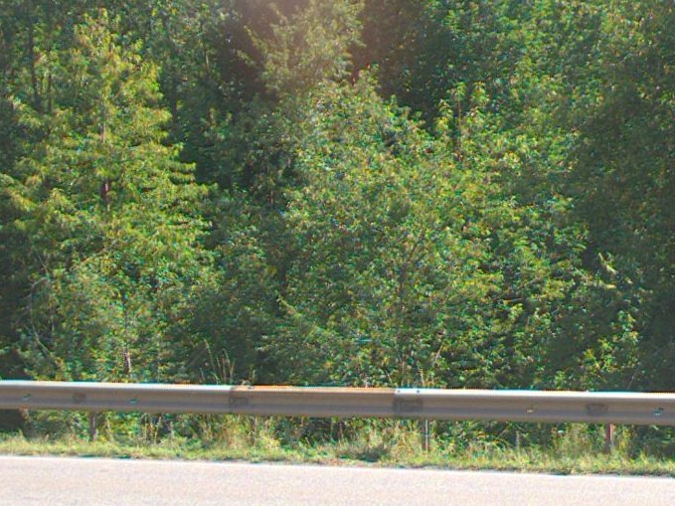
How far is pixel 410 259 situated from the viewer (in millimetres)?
24722

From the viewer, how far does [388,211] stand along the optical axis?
82.7ft

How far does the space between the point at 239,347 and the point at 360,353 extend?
1.97 m

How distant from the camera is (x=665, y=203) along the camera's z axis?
20030mm

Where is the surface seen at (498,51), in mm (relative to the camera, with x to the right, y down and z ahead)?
(3457, -4129, 34530)

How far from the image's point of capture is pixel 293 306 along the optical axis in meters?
22.6

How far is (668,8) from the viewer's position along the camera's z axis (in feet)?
65.1

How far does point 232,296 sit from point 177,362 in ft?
4.26

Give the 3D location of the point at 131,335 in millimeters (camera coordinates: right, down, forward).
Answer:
(-2879, 1118, 23389)

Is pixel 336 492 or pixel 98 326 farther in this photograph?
pixel 98 326

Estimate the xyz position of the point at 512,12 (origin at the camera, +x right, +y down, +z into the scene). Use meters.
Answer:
(3.93, -5.18, 36.22)

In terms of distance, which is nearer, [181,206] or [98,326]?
[98,326]

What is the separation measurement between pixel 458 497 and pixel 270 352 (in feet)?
40.9

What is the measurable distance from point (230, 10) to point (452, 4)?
7322 mm

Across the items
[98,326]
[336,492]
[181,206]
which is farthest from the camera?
[181,206]

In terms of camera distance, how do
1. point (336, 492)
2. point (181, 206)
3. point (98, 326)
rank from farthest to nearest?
point (181, 206)
point (98, 326)
point (336, 492)

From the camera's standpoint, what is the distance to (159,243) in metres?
28.4

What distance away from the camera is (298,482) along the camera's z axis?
49.0 ft

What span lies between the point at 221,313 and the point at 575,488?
13232mm

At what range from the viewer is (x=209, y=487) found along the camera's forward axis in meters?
14.4

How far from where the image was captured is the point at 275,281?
1017 inches

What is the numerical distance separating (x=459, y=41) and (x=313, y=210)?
9.87m
